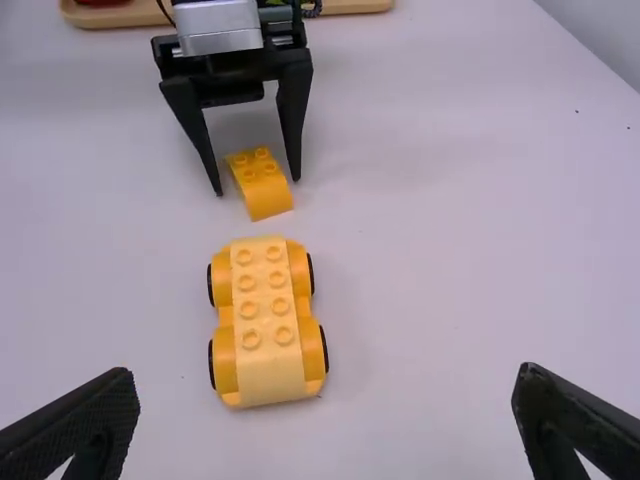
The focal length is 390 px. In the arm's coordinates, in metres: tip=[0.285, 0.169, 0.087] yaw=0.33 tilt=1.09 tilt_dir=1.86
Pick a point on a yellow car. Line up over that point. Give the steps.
Yellow car: at (267, 345)
Where the gripper would land: (305, 461)
Offset right in the picture: about -0.021 m
Offset up in the picture: about 0.044 m
Picture right, in the arm's axes = (cos(yaw), sin(yaw)) = (cos(0.33), sin(0.33)) = (0.946, 0.324)
Picture up, in the arm's axes = (-sin(yaw), cos(yaw)) = (-0.324, 0.946)
Move = offset right * picture right + offset up * picture up = -0.021 * (0.946, 0.324) + 0.044 * (-0.324, 0.946) = (-0.034, 0.035) m
New position = tip + move = (0.285, 0.169) + (-0.034, 0.035) = (0.251, 0.204) m
Length of the move = sqrt((-0.034)^2 + 0.035^2) = 0.049 m
Lined up already (within 0.02 m)? 0.049 >= 0.02, so no
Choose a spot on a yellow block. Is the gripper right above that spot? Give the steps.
Yellow block: at (258, 175)
Where the gripper would land: (305, 461)
Offset right in the picture: about -0.038 m
Offset up in the picture: about 0.176 m
Picture right, in the arm's axes = (cos(yaw), sin(yaw)) = (cos(0.33), sin(0.33)) = (0.946, 0.324)
Picture up, in the arm's axes = (-sin(yaw), cos(yaw)) = (-0.324, 0.946)
Move = offset right * picture right + offset up * picture up = -0.038 * (0.946, 0.324) + 0.176 * (-0.324, 0.946) = (-0.093, 0.154) m
New position = tip + move = (0.285, 0.169) + (-0.093, 0.154) = (0.192, 0.323) m
Length of the move = sqrt((-0.093)^2 + 0.154^2) = 0.180 m
Lined up (within 0.02 m)? 0.180 >= 0.02, so no
